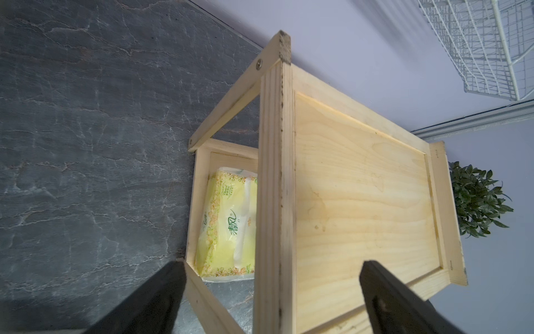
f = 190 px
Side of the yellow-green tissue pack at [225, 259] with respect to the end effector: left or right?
Left
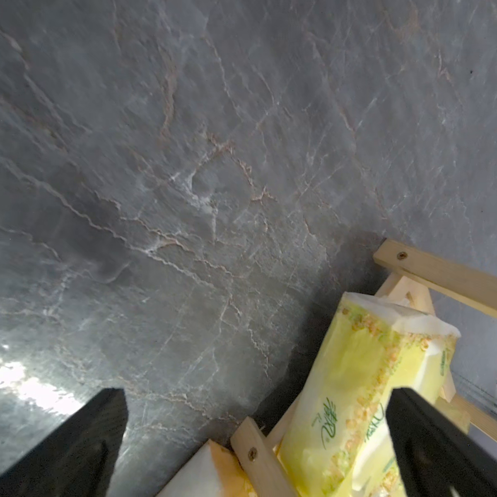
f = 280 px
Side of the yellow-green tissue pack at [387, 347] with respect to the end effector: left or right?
Right
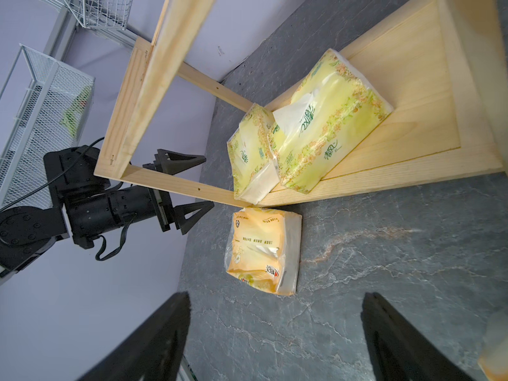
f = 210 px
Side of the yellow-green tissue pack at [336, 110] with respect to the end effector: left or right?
Right
